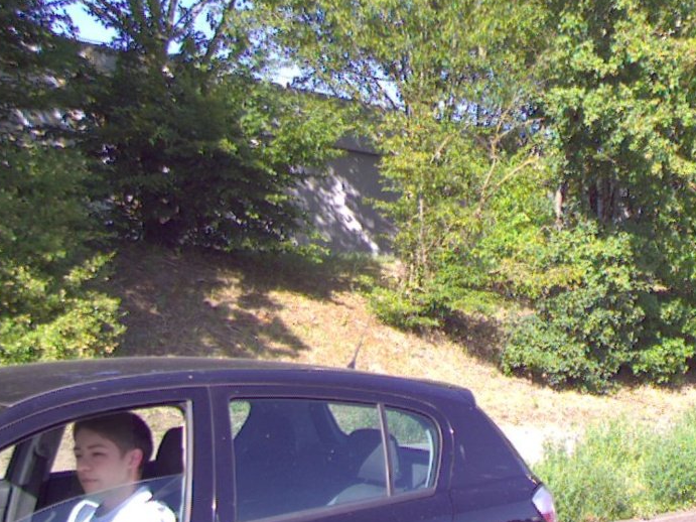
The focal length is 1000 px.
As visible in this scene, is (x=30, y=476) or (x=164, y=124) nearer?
(x=30, y=476)

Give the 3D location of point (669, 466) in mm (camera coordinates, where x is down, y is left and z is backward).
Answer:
(1688, -2764, -8344)

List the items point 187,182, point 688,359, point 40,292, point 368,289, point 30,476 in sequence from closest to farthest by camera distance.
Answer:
point 30,476 → point 40,292 → point 187,182 → point 368,289 → point 688,359

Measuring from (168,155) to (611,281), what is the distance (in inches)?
270

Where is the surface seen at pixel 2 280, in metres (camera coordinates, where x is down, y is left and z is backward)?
(0.20, 3.40, -10.13)

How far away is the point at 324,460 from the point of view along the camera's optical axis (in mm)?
4055

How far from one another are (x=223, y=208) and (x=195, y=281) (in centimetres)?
116

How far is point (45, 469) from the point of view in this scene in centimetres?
410

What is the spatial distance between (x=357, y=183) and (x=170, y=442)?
1586 inches

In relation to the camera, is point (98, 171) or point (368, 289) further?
point (368, 289)

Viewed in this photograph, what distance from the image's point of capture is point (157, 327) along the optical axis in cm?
1313

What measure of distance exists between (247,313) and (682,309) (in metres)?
7.00

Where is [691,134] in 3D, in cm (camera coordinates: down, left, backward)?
(-196, -554, -1601)

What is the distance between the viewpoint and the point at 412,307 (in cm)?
1558

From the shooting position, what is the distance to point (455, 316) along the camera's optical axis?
16.8 meters

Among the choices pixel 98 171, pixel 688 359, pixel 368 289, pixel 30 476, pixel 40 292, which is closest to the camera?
pixel 30 476

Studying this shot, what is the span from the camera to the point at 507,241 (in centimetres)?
1824

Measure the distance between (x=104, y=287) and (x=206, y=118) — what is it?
3.02 metres

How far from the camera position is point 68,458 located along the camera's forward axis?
3889 mm

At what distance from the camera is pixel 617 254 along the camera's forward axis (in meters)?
14.7

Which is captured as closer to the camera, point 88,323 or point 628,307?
point 88,323

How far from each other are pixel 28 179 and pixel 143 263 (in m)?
3.75

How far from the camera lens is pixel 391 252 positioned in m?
19.3
